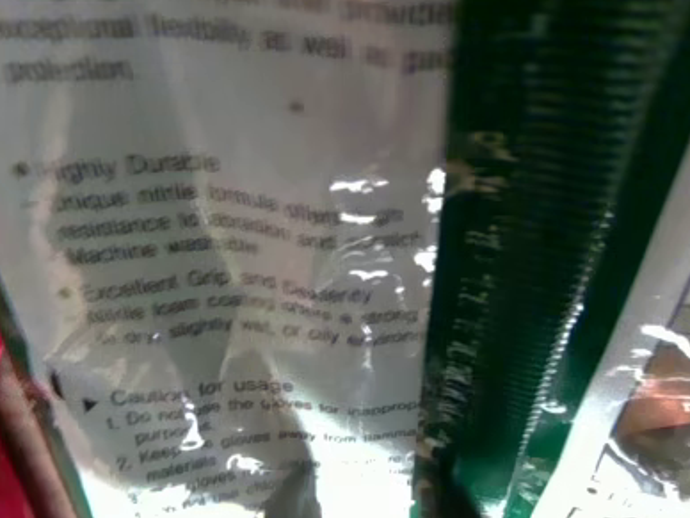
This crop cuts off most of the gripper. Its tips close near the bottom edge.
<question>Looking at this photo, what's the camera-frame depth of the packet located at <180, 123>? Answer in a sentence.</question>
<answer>That's 67 mm.</answer>
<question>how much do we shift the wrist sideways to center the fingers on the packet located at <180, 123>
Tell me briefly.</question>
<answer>Maybe 20 mm left.</answer>
